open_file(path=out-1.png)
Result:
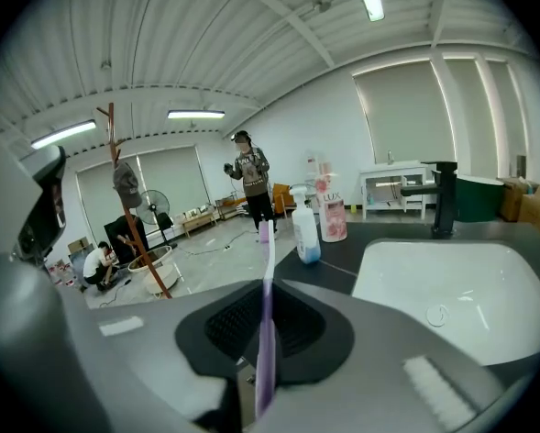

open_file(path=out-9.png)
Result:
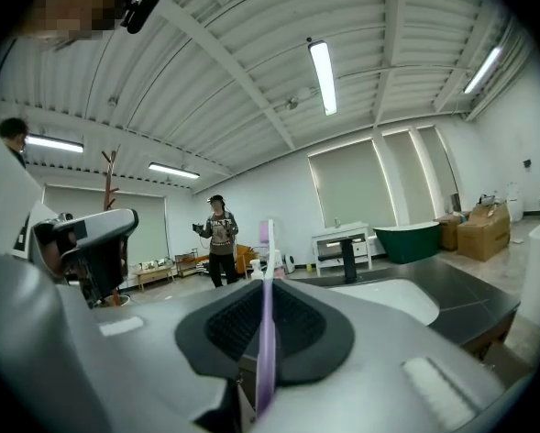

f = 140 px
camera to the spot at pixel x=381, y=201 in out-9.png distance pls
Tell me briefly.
The depth is 2.49m.
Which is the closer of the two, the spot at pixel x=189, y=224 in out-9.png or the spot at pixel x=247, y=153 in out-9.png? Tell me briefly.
The closer one is the spot at pixel x=247, y=153 in out-9.png.
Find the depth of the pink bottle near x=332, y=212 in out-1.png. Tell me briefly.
0.35m or so.
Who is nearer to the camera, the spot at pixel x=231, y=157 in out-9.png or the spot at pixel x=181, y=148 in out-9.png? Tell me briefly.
Going with the spot at pixel x=181, y=148 in out-9.png.
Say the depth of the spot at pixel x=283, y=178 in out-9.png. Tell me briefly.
It's roughly 3.31m from the lens.
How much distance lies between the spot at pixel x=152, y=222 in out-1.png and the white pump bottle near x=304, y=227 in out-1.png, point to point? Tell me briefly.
Around 3.78m, point to point.
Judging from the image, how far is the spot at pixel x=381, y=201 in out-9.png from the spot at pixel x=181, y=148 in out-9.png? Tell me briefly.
Around 4.32m, point to point.
